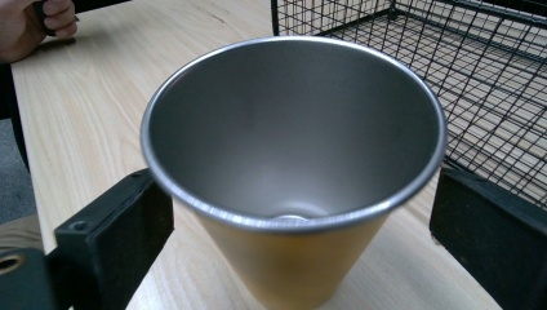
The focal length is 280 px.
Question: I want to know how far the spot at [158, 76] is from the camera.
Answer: 31.0 cm.

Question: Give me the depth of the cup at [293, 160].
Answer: 14.5 cm.

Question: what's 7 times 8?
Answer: 56

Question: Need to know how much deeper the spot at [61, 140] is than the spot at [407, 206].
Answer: 5.8 cm.

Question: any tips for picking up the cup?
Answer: Keep it upright, grip the sides gently

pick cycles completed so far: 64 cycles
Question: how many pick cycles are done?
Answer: 64 cycles

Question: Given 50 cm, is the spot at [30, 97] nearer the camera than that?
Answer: Yes.

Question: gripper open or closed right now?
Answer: The gripper is open, with its jaws spread well apart.

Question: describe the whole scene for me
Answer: A metal cup with a gold-coloured outside and a grey inside stands on a light wood table between two black gripper jaws. A black wire mesh basket is behind it on the right. Part of a person's hand shows at the top left.

